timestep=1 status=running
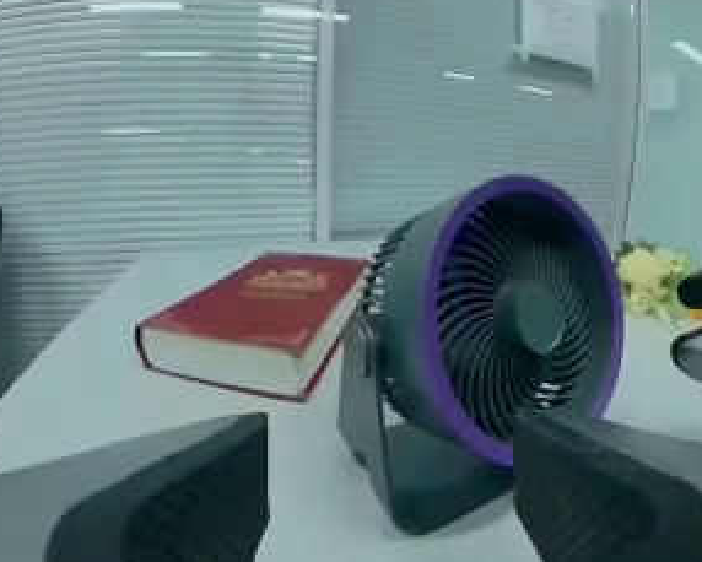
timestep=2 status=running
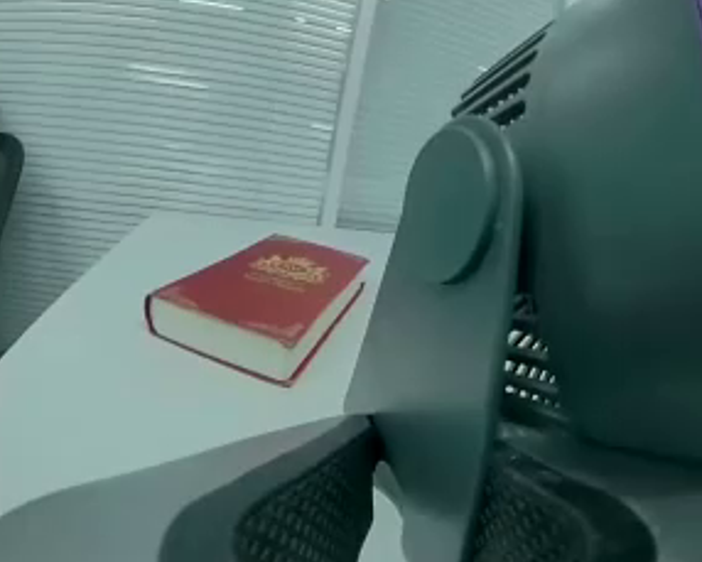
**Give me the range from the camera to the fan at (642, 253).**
approx. 5.7 cm

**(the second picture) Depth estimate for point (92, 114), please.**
approx. 68.0 cm

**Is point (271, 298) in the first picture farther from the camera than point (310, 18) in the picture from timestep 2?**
no

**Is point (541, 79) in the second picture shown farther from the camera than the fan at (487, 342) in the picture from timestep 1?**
no

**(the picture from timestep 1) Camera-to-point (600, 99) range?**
approx. 93.9 cm

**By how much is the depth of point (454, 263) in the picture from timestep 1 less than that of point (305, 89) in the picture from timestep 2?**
58.1 cm

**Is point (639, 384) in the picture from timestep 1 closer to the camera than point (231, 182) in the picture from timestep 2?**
yes

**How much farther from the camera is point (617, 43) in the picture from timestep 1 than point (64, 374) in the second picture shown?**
58.3 cm

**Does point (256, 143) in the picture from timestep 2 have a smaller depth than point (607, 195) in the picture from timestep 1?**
yes

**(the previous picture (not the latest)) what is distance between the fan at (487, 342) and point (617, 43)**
approx. 135.3 cm

